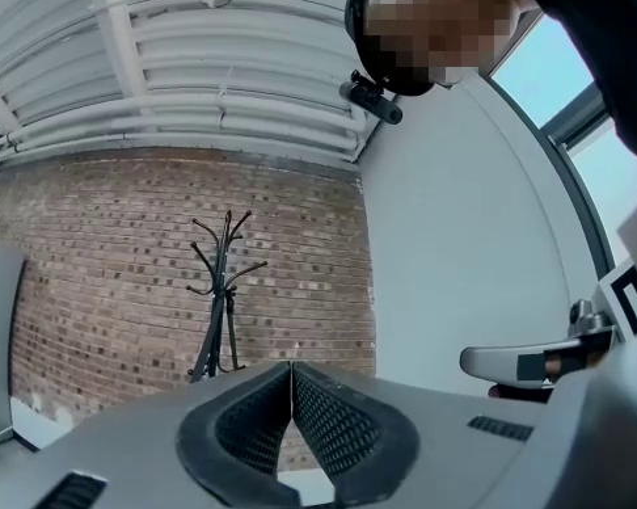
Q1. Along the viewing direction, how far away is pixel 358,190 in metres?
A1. 1.66 meters

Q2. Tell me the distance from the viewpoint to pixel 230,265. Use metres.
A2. 1.09 meters

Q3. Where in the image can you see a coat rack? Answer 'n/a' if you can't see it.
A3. 219,287

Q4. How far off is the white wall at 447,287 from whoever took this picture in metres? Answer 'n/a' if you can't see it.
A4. 0.87 meters

